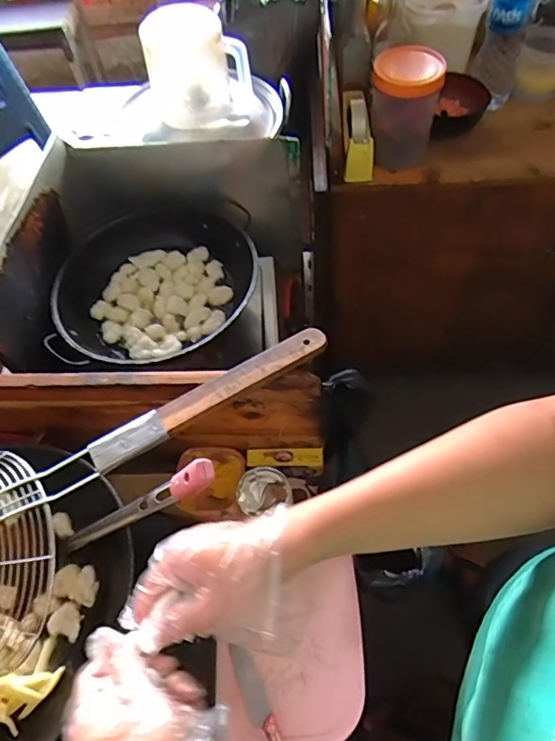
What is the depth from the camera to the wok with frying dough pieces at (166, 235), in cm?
81.8
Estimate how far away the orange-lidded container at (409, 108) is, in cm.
96.0
